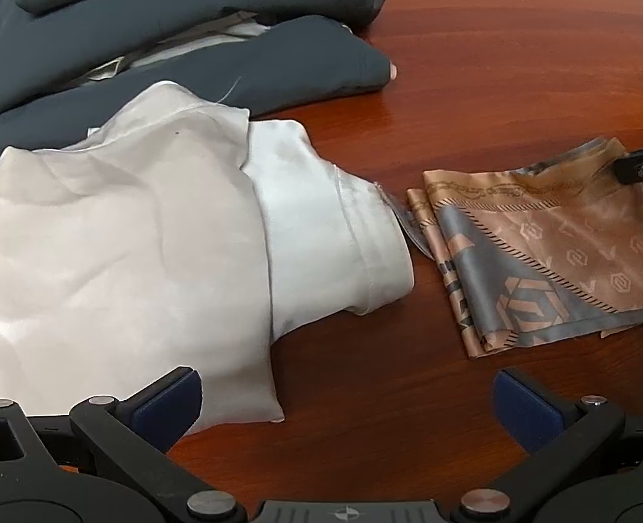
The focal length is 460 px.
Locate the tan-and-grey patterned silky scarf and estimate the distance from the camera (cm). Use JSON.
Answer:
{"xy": [546, 247], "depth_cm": 30.2}

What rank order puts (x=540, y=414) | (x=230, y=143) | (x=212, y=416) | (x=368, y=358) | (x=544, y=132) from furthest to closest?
(x=544, y=132), (x=230, y=143), (x=368, y=358), (x=212, y=416), (x=540, y=414)

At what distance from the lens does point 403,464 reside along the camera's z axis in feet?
0.784

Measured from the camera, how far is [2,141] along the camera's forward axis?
13.46 inches

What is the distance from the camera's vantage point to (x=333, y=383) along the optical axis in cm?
26.7

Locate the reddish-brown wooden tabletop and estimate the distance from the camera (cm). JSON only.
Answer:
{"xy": [558, 67], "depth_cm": 42.6}

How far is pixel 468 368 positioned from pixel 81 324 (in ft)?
0.736

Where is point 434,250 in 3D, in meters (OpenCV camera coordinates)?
(0.075, -0.007, 0.303)

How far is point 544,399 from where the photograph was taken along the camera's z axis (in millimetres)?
106

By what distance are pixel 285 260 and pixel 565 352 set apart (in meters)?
0.187

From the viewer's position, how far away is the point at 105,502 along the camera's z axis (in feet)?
0.190

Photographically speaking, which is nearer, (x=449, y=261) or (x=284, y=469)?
(x=284, y=469)

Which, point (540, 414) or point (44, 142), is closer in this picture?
point (540, 414)

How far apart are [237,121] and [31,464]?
29.9cm

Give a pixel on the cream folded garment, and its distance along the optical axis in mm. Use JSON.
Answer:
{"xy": [124, 254], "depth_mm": 242}

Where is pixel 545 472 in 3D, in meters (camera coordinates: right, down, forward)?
(0.037, 0.036, 0.066)

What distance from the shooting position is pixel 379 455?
0.242m

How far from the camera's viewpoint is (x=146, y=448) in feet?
0.258

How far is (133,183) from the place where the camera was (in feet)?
0.869

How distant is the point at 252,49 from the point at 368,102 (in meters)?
0.113
